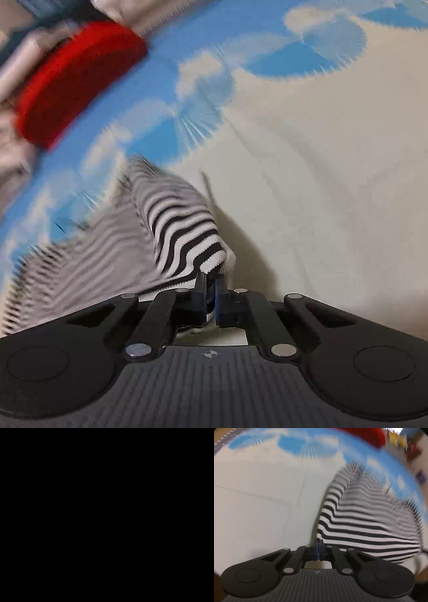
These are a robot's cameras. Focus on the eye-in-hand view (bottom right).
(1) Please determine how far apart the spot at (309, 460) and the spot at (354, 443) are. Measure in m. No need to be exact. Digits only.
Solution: 0.46
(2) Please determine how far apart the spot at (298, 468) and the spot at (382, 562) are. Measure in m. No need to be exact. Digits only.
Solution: 0.29
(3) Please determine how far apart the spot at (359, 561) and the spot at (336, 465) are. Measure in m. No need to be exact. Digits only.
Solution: 0.33
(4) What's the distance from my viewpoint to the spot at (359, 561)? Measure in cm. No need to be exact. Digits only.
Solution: 7
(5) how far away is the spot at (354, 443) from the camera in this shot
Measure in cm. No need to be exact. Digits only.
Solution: 50
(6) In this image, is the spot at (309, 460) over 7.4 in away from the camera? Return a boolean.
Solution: True
